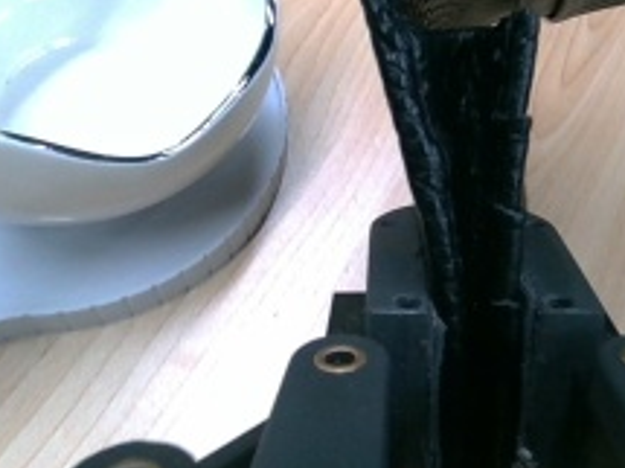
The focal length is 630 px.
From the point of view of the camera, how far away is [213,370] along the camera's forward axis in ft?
0.735

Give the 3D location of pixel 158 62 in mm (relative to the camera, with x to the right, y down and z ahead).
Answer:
(-60, -68, 258)

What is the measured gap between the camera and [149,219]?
23.6 cm

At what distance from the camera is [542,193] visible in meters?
0.269

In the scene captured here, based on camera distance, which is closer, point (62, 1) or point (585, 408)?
point (585, 408)

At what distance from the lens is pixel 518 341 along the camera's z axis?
0.080m

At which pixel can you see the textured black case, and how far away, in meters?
(469,152), 0.085 meters

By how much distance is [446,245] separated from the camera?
84mm

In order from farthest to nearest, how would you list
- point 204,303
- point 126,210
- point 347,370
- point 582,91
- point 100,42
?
point 582,91, point 100,42, point 204,303, point 126,210, point 347,370

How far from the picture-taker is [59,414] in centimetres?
21.5

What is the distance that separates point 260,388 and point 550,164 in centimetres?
16.2

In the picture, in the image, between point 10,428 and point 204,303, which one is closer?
point 10,428

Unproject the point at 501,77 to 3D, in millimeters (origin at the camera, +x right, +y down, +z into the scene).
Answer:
(26, -21, 83)

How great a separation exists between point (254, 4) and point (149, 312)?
113 mm

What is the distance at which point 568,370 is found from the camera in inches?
2.99

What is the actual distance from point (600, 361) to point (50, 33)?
0.815 feet

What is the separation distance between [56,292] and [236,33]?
10.7 cm

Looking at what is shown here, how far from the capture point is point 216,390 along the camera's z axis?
0.725ft
